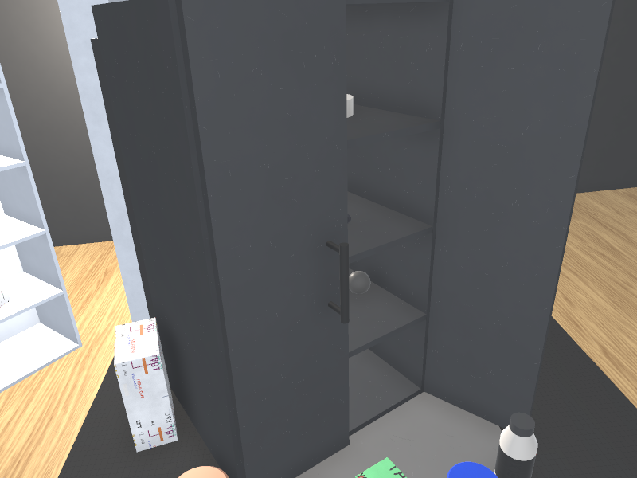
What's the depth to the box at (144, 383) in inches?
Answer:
Around 27.9 in.
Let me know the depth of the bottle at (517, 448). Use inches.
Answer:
Around 24.9 in.
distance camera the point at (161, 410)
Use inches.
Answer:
Around 29.0 in.
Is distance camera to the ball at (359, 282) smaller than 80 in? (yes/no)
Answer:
Yes.
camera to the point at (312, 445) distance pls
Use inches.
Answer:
Around 27.4 in.
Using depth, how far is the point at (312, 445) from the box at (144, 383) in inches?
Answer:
Around 10.2 in.
